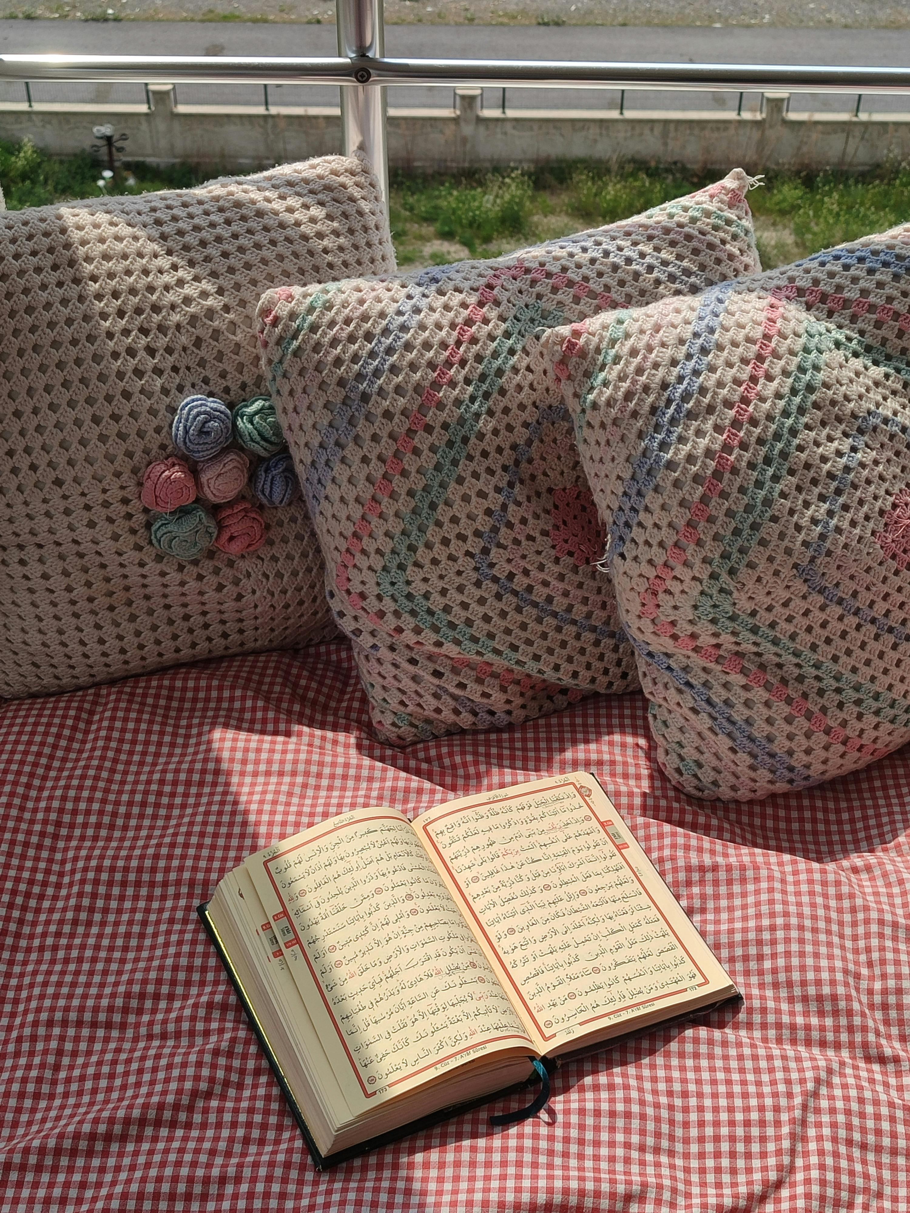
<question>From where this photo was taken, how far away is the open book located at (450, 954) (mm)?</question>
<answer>1078</answer>
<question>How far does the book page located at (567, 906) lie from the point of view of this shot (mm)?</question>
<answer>1137</answer>
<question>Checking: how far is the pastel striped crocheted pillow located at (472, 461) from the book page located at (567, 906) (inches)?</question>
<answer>12.8</answer>
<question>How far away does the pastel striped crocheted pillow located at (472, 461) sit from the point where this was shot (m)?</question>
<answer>1.209</answer>
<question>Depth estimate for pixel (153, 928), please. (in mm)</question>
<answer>1136</answer>
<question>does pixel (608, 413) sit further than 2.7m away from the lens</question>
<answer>No</answer>
